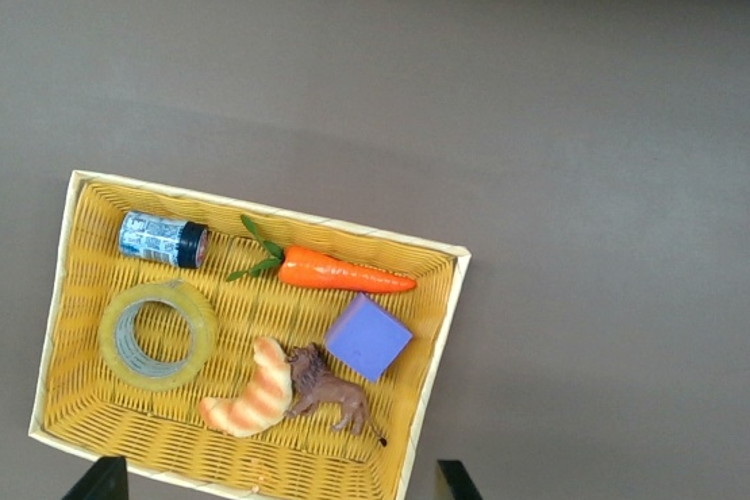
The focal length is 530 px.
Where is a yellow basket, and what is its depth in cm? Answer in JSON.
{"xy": [56, 331], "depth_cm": 52.3}
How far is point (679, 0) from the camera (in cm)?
52.8
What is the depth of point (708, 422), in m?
0.569
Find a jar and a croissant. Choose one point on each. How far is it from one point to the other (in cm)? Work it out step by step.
Jar: pixel (161, 239), depth ~ 51.4 cm
Croissant: pixel (249, 393), depth ~ 54.9 cm
Offset in the image plane ~ 17.9 cm
Depth offset = 54.9 - 51.4 = 3.5 cm
Distance = sqrt(offset in the image plane**2 + depth offset**2) = sqrt(17.9**2 + 3.5**2) = 18.2 cm
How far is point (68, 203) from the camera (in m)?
0.501
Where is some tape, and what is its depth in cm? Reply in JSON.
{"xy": [156, 334], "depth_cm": 57.7}
